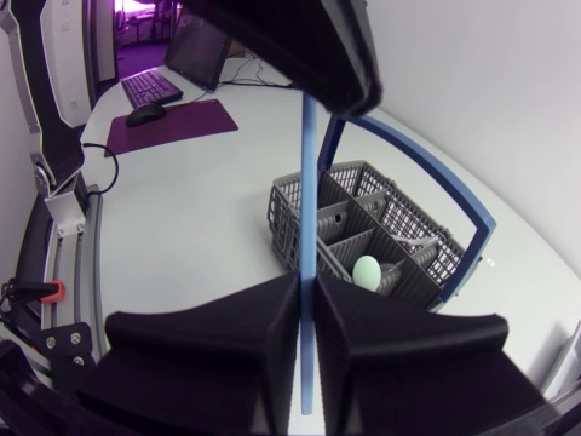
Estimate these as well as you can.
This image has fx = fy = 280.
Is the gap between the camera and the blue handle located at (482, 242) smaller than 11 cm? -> no
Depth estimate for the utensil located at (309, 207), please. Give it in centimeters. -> 10.0 cm or so.
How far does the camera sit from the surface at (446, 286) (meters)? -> The depth is 0.211 m.
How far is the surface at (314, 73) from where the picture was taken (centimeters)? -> It's roughly 6.0 cm from the lens.
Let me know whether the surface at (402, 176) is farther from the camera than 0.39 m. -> yes
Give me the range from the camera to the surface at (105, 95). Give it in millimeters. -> I'd say 845 mm.
